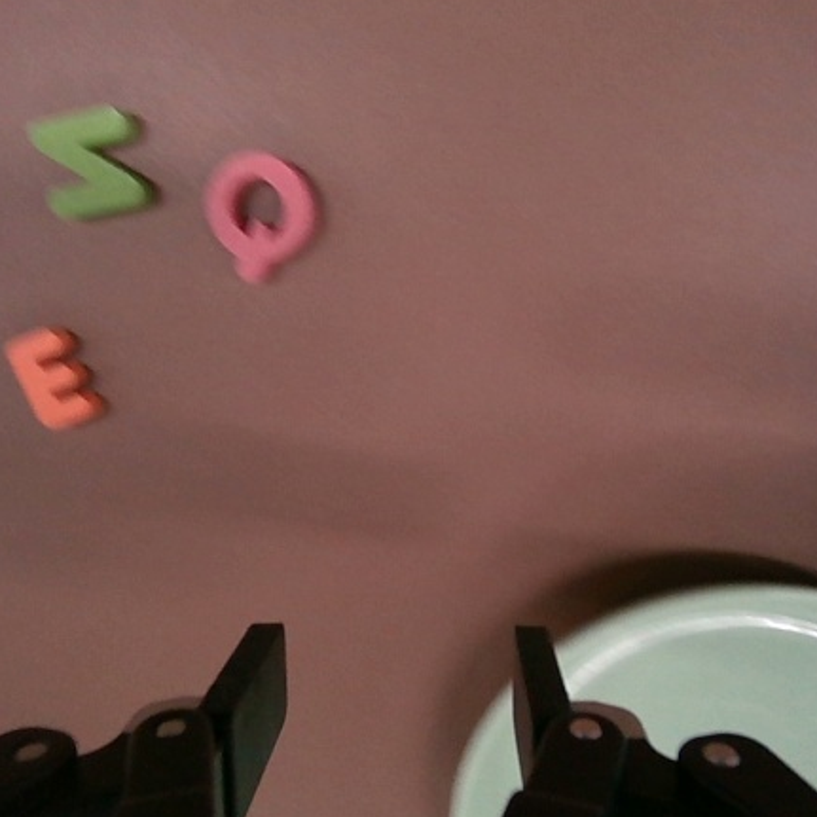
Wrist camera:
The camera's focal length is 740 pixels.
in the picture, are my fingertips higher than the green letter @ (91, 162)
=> No.
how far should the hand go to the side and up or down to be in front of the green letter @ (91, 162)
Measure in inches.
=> To face the green letter @ (91, 162) head-on, the hand should translate 3.9 in left and 5.3 in up.
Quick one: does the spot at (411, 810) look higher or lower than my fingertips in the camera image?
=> In the camera image, the spot at (411, 810) appears lower than the fingertips.
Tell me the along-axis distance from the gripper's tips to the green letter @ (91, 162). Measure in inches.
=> Only counting the approach direction, the green letter @ (91, 162) is forward of the fingertip plane by 3.0 in.
